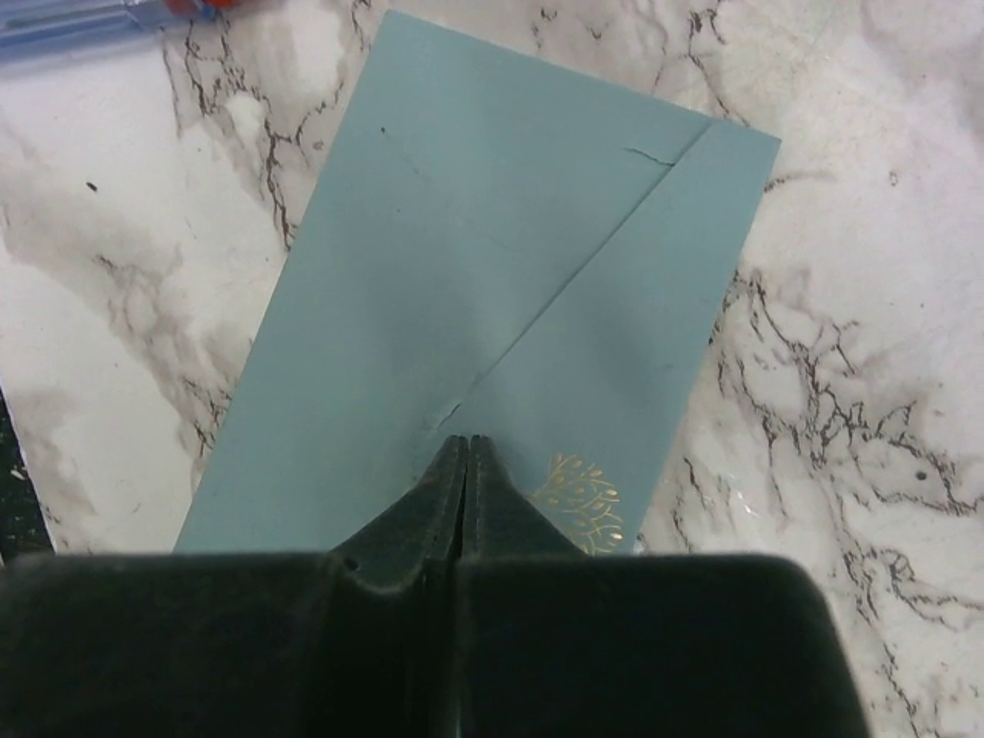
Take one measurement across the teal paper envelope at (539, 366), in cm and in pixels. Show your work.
Physical span ≈ 10.9 cm
Edge pixels: (283, 275), (680, 417)
Span in the image = √((680 - 283)² + (417 - 275)²) = 422 px
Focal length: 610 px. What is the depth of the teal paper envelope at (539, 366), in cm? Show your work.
Depth = focal length × physical span / span in the image = 610 × 10.9 / 422 = 15.8 cm
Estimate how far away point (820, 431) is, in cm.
15.1
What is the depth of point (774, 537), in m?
0.150
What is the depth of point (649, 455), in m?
0.150
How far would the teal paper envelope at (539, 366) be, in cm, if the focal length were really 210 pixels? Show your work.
Depth = focal length × physical span / span in the image = 210 × 10.9 / 422 = 5.4 cm
